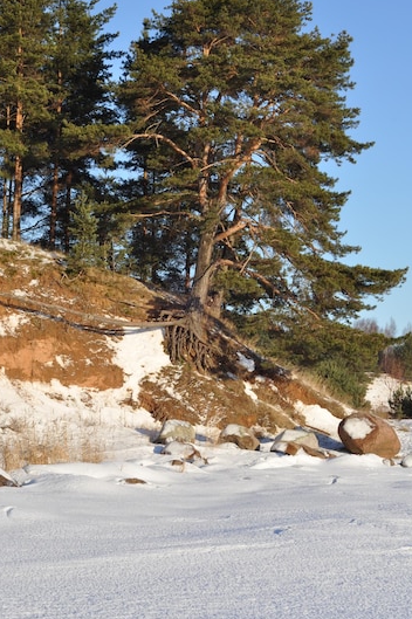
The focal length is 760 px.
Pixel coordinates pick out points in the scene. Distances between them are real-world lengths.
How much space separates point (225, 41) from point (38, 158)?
673 cm

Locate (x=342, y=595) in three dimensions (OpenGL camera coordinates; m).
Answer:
(0.66, -1.39, -3.69)

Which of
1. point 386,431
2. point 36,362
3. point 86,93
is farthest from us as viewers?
point 86,93

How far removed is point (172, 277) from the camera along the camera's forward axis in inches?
1112

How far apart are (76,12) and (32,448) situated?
785 inches

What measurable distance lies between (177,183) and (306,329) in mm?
4950

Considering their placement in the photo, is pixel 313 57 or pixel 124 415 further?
pixel 313 57

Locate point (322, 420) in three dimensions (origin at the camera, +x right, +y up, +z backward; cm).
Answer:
(325, -310, -2124)

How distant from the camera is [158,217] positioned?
2200 centimetres

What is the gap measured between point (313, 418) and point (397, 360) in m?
17.9

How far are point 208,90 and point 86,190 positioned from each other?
208 inches

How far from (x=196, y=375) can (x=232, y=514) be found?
13.6 metres

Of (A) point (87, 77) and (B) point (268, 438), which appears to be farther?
(A) point (87, 77)

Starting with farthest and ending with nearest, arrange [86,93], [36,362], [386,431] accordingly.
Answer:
[86,93] > [36,362] > [386,431]

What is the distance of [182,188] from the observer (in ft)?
69.8

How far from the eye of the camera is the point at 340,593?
146 inches

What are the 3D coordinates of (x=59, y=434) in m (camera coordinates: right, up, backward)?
(-2.88, -2.45, -14.87)

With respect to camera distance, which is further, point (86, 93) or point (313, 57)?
point (86, 93)

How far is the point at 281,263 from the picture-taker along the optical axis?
19277 mm

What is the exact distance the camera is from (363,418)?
52.5ft

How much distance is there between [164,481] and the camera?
9481 mm

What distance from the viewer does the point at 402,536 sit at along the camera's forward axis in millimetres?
5228

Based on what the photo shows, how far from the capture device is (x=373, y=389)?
34324 millimetres
